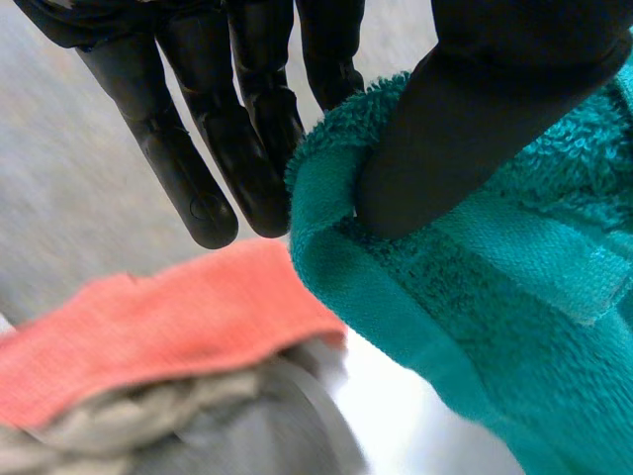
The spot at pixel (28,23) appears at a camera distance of 53.7 centimeters.
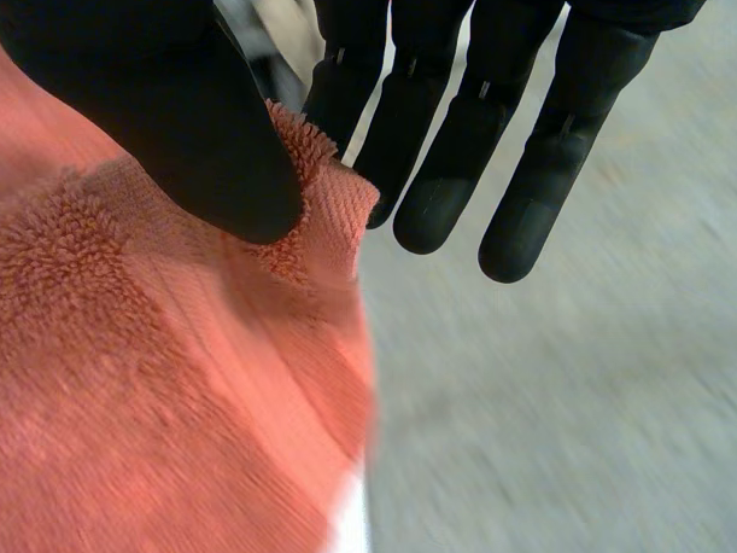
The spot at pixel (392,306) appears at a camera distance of 68.9 centimeters.
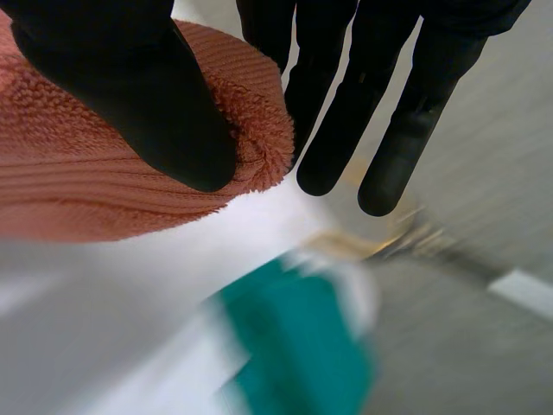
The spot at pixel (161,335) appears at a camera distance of 29.0 centimeters.
